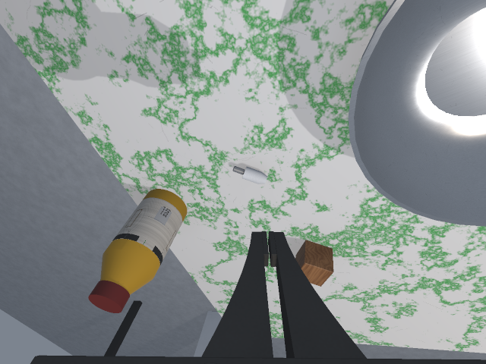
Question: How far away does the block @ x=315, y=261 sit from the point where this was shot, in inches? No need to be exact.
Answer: 11 inches

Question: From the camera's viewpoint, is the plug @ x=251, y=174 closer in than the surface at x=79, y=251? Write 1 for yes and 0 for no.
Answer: 1

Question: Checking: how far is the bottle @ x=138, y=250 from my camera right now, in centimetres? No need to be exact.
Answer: 25 centimetres

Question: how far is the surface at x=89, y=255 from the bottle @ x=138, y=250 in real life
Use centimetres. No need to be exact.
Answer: 228 centimetres

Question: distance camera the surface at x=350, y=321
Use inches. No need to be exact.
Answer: 16 inches

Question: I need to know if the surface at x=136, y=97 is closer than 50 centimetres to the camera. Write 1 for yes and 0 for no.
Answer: 1

